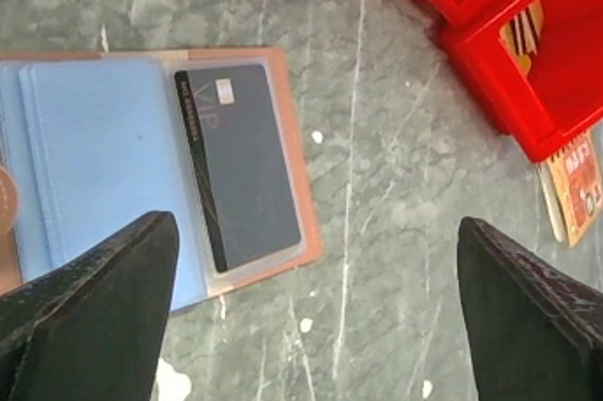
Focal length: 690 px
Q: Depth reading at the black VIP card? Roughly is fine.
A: 301mm
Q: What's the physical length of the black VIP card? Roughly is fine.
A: 85mm
